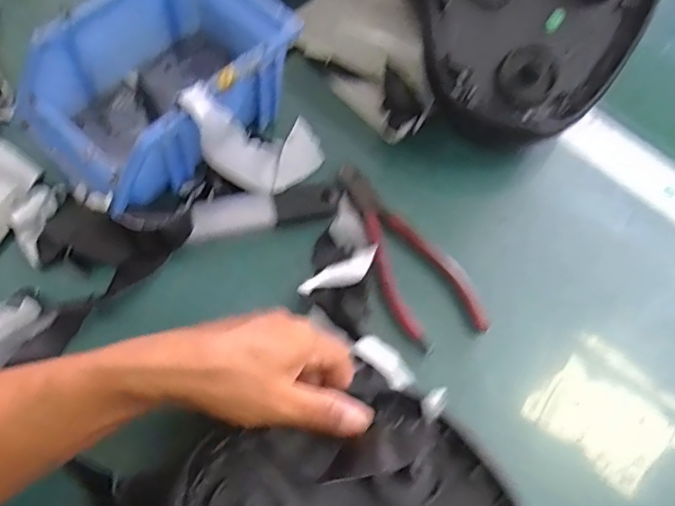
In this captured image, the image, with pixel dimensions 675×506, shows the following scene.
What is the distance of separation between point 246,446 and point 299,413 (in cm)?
3.5

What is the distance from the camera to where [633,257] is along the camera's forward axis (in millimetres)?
448

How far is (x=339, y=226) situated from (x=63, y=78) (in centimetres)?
22.8

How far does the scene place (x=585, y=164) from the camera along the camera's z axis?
1.572ft

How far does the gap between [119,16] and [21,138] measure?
0.375ft

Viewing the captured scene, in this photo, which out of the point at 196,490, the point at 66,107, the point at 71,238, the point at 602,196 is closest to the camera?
the point at 196,490

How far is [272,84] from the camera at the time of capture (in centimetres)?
41.5

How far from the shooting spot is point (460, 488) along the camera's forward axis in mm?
302

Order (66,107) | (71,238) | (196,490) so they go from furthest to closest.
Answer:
1. (66,107)
2. (71,238)
3. (196,490)

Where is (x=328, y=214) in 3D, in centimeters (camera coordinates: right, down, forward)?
(-0.9, -2.8, 42.3)

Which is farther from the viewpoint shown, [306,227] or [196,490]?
[306,227]

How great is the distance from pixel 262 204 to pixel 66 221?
5.47 inches

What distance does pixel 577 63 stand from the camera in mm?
453

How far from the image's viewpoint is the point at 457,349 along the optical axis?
406mm

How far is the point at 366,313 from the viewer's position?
0.395 m

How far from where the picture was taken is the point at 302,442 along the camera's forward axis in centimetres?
30.7

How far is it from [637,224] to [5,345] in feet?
1.511

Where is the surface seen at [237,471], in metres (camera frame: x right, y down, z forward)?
(-0.055, 0.118, 0.293)

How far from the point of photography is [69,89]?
41.5cm

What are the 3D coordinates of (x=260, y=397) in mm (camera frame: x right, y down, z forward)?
(-41, 76, 287)

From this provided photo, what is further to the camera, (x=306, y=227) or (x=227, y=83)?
(x=306, y=227)

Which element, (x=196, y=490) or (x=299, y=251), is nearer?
(x=196, y=490)

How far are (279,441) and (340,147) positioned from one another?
0.243m
